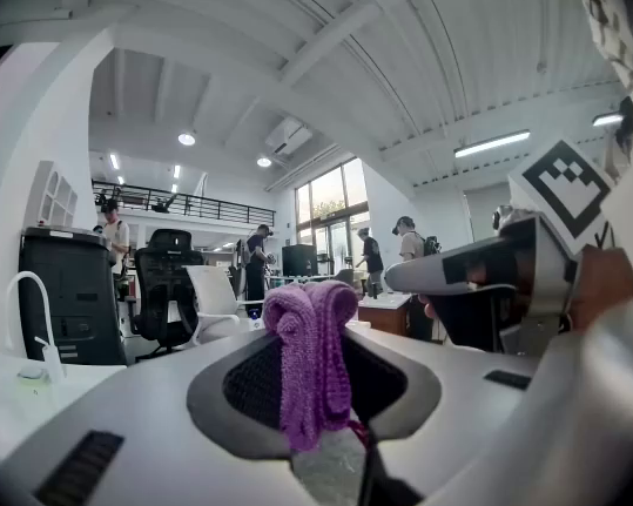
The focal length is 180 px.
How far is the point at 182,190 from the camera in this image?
16.478 ft

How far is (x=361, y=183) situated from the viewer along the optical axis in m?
5.148

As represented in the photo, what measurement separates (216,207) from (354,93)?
5.909 m

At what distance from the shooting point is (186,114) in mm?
3588

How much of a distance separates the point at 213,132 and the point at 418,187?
6408mm

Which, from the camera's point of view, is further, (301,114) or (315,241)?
(315,241)

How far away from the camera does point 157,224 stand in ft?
13.396

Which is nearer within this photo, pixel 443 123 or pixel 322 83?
pixel 322 83

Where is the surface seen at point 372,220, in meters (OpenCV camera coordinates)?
(1.552, -0.890, 4.720)

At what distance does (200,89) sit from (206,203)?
3.625 m

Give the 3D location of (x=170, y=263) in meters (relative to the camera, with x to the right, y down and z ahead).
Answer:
(-1.004, 0.088, 1.012)

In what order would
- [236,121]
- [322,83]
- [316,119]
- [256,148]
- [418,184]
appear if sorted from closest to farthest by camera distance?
[322,83], [316,119], [418,184], [236,121], [256,148]

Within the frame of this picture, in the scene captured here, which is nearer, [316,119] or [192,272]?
[192,272]

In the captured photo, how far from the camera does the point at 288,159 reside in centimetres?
626.2

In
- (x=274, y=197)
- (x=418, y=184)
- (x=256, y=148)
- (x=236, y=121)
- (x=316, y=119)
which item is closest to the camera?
(x=316, y=119)

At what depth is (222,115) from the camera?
4.030 meters

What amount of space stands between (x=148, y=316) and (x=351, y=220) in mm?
5274

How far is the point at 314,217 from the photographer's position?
6.398 metres

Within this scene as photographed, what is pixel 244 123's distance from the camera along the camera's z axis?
4.470 meters

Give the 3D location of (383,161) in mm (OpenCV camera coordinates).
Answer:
(1078, -1437, 2528)

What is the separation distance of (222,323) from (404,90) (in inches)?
110.02

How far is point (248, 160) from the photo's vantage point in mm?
6185

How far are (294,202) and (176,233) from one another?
6.168 m
